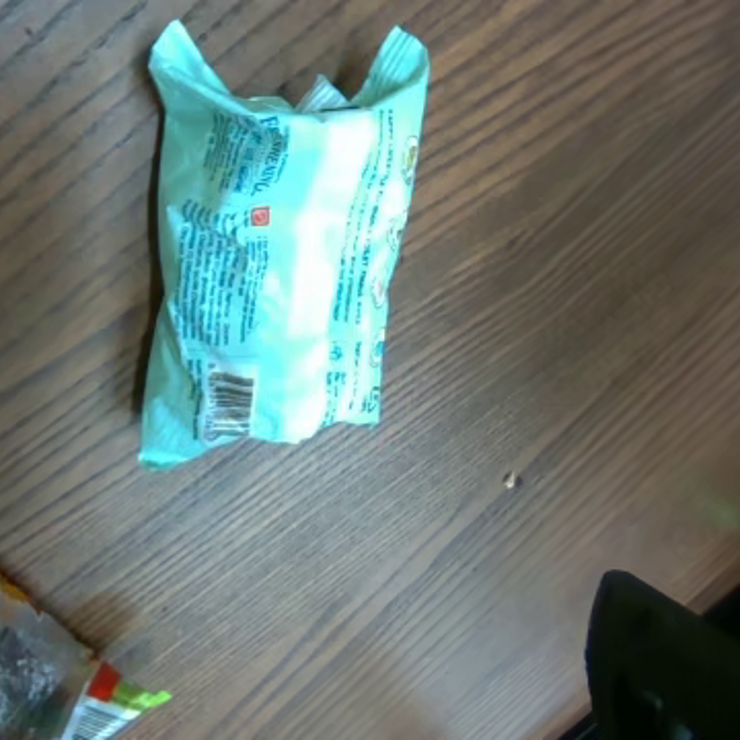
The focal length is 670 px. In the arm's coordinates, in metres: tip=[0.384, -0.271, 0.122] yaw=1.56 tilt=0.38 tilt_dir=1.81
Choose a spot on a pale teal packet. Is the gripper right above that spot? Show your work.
Pale teal packet: at (286, 177)
Spot straight below the gripper: (130, 340)
Gap right in the picture ≈ 0.034 m
Gap up in the picture ≈ 0.051 m
Picture right, in the arm's axes = (cos(yaw), sin(yaw)) = (cos(1.56), sin(1.56)) = (0.011, 1.000)
Picture up, in the arm's axes = (-sin(yaw), cos(yaw)) = (-1.000, 0.011)
Move = gap right * picture right + gap up * picture up = 0.034 * (0.011, 1.000) + 0.051 * (-1.000, 0.011) = (-0.051, 0.035) m
New position = tip + move = (0.384, -0.271) + (-0.051, 0.035) = (0.333, -0.236) m
Length of the move = sqrt((-0.051)^2 + 0.035^2) = 0.062 m
Lined up (within 0.02 m)? 0.062 >= 0.02, so no
